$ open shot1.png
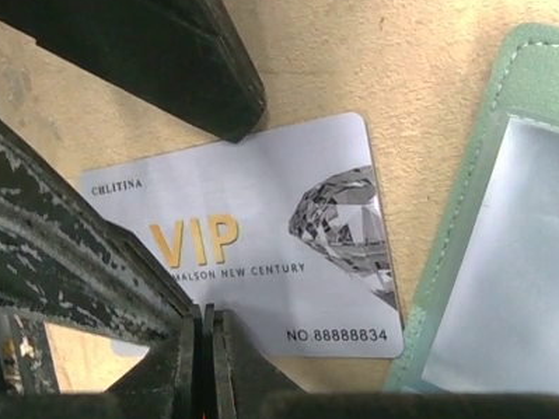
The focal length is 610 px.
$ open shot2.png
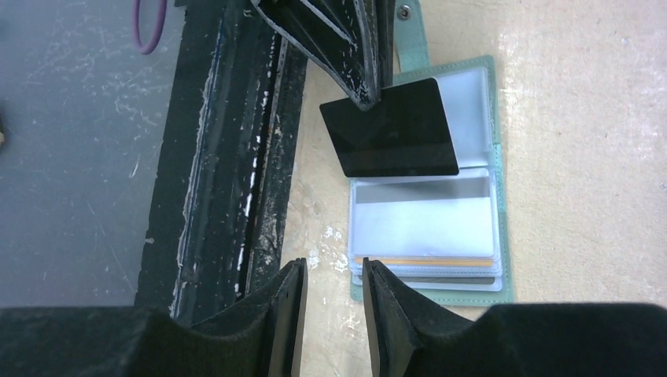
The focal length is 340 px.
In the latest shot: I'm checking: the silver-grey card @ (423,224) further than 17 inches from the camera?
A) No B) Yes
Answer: A
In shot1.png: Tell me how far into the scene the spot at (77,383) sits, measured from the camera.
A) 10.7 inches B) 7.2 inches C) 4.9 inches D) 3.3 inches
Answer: B
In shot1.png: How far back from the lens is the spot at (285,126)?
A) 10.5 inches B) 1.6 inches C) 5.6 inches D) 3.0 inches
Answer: C
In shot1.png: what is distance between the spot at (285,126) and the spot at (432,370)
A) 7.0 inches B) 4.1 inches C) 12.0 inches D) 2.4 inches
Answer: D
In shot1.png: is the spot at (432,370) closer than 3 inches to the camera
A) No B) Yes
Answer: A
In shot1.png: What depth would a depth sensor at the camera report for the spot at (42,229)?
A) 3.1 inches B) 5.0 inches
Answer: A
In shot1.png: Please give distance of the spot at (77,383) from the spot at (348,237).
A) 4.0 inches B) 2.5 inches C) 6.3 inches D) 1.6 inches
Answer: A
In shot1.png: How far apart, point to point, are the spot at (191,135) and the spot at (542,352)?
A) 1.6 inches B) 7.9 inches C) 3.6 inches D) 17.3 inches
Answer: C
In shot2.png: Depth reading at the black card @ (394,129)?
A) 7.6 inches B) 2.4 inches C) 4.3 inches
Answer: A
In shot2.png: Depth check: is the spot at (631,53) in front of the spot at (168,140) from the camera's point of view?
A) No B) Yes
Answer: B
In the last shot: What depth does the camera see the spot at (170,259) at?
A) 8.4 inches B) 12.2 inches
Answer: B
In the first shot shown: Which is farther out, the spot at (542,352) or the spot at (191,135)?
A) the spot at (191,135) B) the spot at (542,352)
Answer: A
